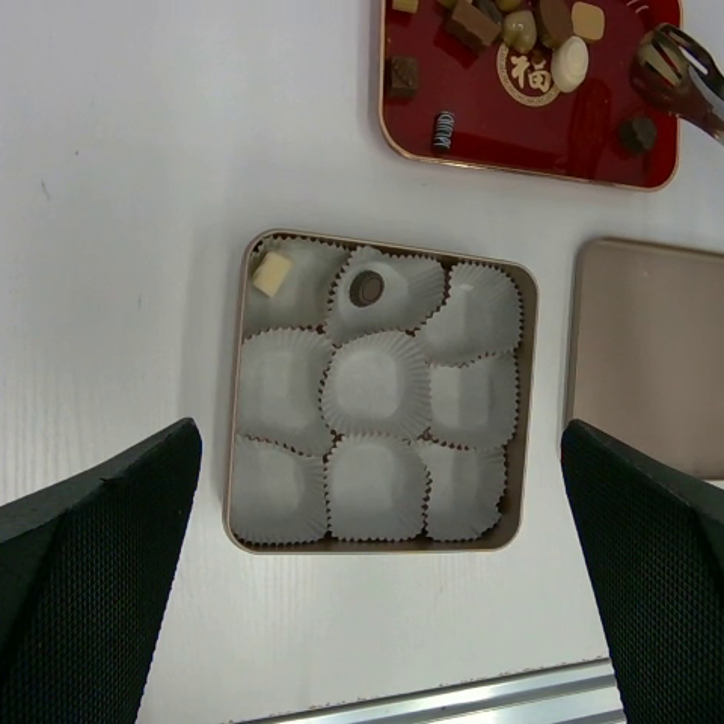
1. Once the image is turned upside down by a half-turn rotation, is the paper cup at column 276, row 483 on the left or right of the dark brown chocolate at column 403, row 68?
Right.
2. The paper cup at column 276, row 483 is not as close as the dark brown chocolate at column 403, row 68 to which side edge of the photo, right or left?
Right.
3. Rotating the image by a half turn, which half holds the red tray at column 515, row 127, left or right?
Left.
